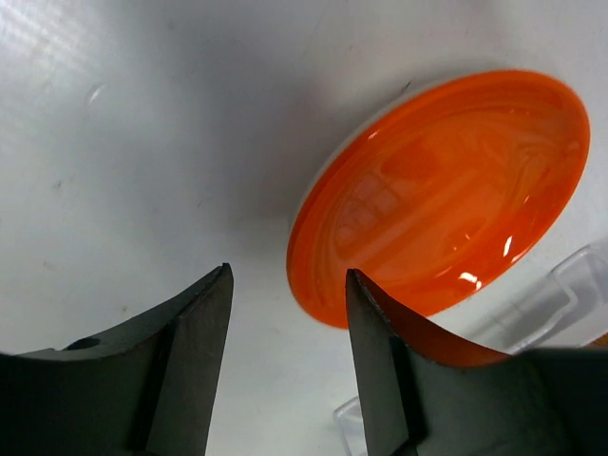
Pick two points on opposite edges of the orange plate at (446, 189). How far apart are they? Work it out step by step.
True size ~ 15.2 cm
Edges: (295, 297), (579, 99)
Size in the image = sqrt((579 - 295)**2 + (297 - 99)**2) = 346 px
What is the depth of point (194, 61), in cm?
12.1
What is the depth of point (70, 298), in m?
0.170
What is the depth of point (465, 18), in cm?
13.8
